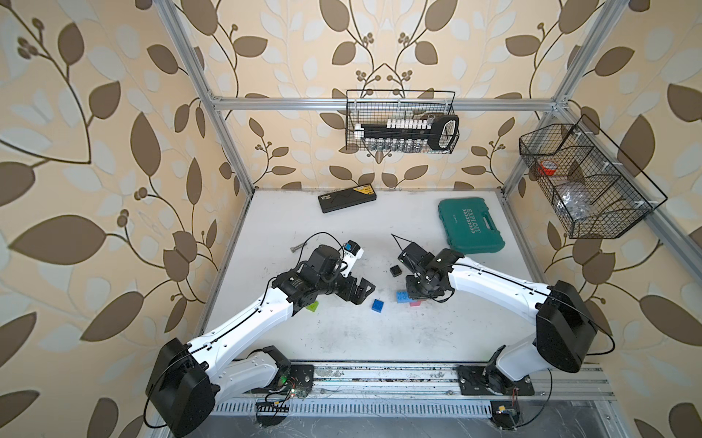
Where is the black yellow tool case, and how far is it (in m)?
(335, 200), 1.169 m
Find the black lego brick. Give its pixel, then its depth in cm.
(395, 271), 95.0 cm
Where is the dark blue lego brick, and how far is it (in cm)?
(377, 305), 87.8 cm
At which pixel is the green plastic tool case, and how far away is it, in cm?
(468, 224), 104.0 cm
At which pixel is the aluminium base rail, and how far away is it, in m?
(353, 381), 0.766 m
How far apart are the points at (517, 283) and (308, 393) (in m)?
0.61
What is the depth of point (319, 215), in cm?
115.4
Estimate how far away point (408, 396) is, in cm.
73.2
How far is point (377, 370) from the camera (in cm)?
77.6
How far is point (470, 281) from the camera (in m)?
0.55
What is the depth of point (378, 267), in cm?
98.5
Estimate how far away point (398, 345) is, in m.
0.82
